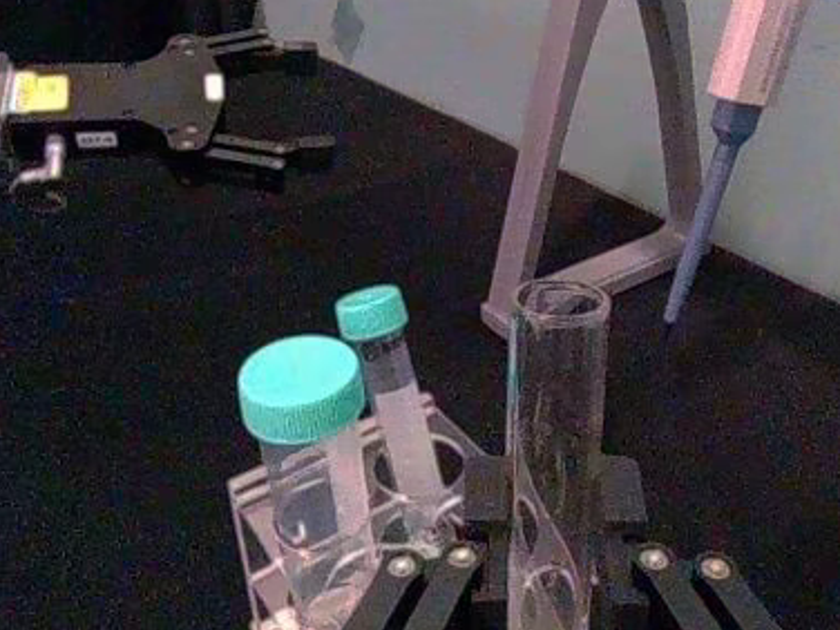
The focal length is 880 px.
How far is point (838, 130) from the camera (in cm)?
49.0
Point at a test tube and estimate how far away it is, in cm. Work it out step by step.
Location: (369, 313)
Edge pixels: (362, 289), (439, 520)
Size in the image = √((439 - 362)² + (520 - 289)²) = 243 px
Actual size ≈ 8.1 cm
Depth = focal length · actual size / size in the image = 880 · 8.1 / 243 = 29.3 cm
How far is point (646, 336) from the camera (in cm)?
48.7
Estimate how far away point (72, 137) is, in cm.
41.4
